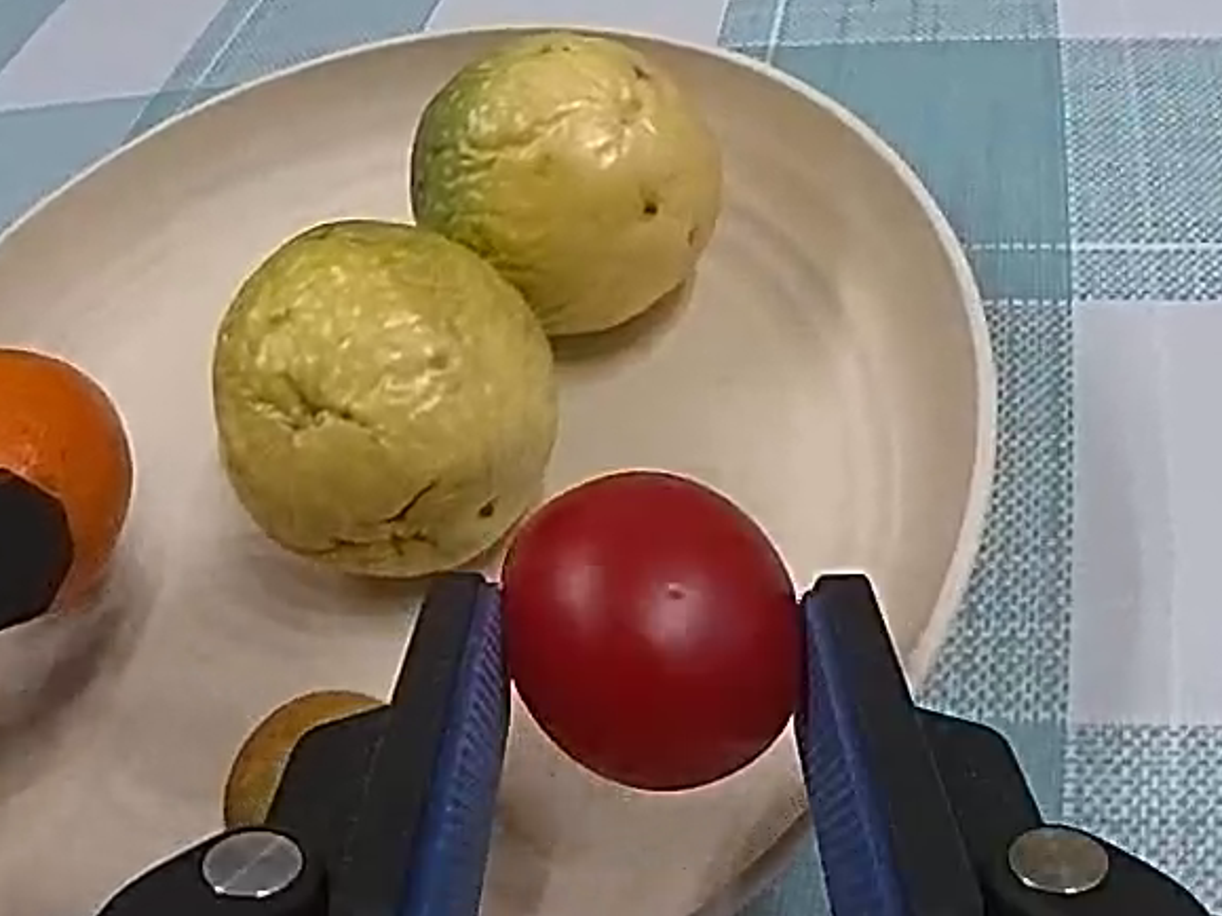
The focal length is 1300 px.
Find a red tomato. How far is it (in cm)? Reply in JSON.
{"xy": [651, 627], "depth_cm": 11.2}
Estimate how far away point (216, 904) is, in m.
0.074
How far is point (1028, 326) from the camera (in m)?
0.202
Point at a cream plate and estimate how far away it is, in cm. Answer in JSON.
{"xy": [860, 323], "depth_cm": 19.7}
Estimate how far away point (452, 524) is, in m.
0.166
